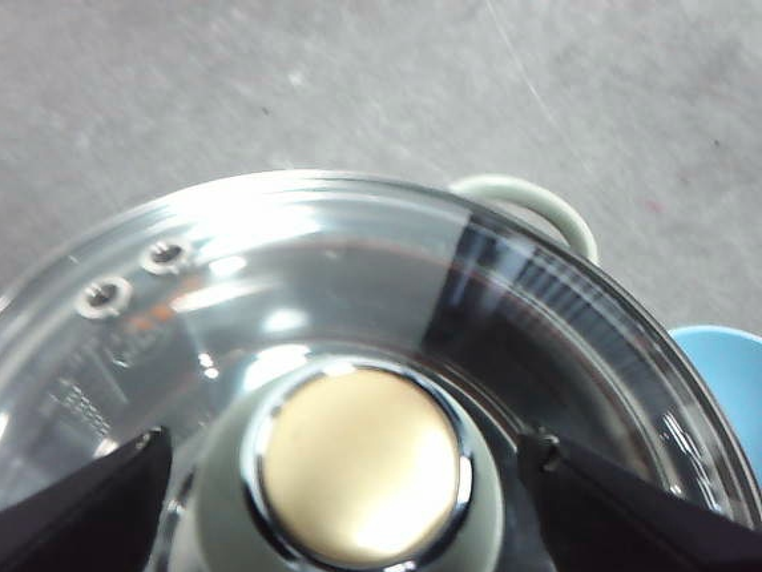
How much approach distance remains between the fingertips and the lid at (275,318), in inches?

4.5 inches

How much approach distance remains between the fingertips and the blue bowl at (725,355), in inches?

6.5 inches

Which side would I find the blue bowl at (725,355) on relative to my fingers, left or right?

right

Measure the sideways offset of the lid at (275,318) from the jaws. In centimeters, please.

2.8 centimeters to the left

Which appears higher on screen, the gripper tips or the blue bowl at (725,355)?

the blue bowl at (725,355)

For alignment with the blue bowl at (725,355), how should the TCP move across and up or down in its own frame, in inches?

7.5 inches to the right; 2.0 inches down

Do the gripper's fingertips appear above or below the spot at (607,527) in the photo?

above

